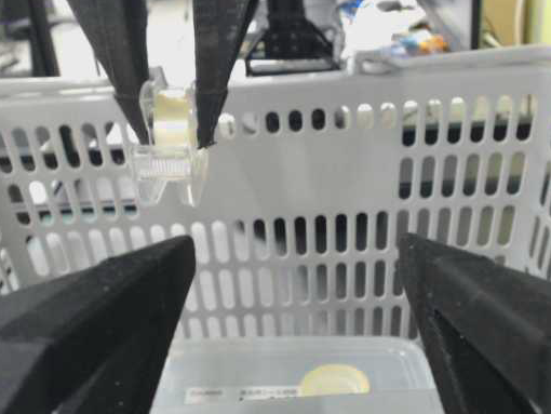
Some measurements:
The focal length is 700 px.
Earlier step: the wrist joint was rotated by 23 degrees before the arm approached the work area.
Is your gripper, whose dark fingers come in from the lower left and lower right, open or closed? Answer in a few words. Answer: It is open
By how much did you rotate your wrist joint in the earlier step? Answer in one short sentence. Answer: I rotated my wrist joint by 23 degrees.
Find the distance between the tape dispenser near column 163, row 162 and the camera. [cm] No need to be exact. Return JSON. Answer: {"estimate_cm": 27}
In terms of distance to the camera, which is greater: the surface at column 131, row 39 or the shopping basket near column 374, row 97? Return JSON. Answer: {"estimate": "shopping basket near column 374, row 97"}
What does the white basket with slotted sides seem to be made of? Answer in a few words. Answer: White plastic
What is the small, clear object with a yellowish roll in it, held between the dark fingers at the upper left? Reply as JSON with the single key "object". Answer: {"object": "tape dispenser"}
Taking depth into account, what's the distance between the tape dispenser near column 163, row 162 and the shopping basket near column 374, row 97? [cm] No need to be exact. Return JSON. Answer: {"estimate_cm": 16}
